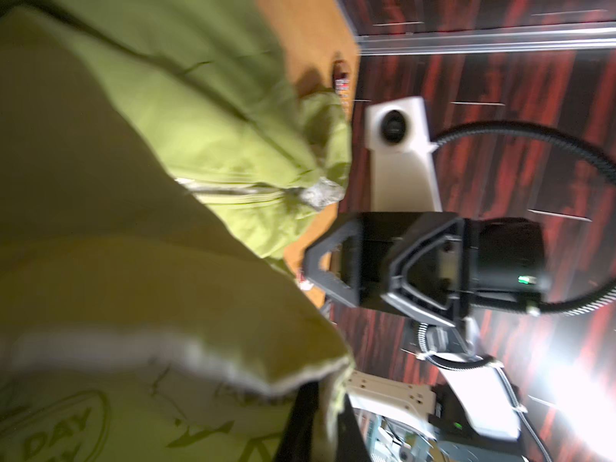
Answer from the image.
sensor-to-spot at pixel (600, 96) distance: 543mm
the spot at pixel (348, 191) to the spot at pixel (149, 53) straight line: 652mm
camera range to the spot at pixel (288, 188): 432mm
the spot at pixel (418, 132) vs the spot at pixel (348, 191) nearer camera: the spot at pixel (418, 132)
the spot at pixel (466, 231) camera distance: 159mm
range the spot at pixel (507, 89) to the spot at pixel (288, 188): 604mm
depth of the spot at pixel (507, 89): 613mm
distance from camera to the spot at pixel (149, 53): 199mm
